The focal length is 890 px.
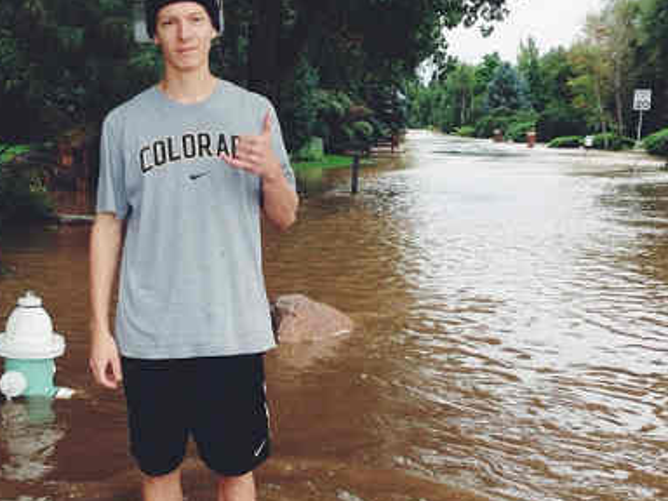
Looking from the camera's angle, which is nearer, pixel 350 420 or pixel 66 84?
pixel 350 420

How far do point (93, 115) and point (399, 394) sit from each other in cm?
1179

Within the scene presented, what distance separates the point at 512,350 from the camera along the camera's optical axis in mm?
6302

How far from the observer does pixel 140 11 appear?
7.70m

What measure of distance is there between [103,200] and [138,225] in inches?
6.2

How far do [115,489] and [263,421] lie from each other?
113 centimetres

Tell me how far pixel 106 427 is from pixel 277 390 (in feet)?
3.68

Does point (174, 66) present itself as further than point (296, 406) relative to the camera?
No

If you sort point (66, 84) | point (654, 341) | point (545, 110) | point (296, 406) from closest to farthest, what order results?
point (296, 406)
point (654, 341)
point (66, 84)
point (545, 110)

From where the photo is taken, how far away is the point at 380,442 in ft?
14.4

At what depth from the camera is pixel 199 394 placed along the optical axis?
2818 mm

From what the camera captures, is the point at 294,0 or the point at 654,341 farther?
the point at 294,0

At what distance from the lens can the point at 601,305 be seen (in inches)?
312

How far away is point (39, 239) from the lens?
11.6 meters

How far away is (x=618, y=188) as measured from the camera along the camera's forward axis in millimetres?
21849

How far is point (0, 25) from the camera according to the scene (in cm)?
1535

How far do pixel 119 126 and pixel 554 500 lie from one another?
7.70 ft

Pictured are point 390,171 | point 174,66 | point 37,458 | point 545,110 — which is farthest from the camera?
point 545,110

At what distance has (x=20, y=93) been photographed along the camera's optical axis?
654 inches

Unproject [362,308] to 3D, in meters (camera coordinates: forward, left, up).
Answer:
(7.70, -0.25, -0.51)

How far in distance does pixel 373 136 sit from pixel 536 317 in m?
34.6

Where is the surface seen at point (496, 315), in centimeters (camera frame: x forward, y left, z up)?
(745, -137, -55)

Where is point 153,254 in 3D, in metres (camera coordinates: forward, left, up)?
(2.76, 0.56, -0.01)
